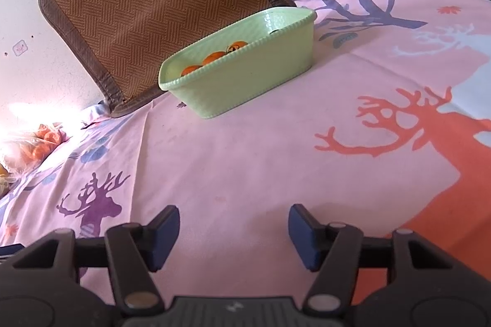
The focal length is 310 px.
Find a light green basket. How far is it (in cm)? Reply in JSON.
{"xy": [277, 53], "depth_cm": 27.9}
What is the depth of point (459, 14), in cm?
25.8
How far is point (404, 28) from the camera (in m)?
0.289
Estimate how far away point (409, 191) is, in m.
0.143
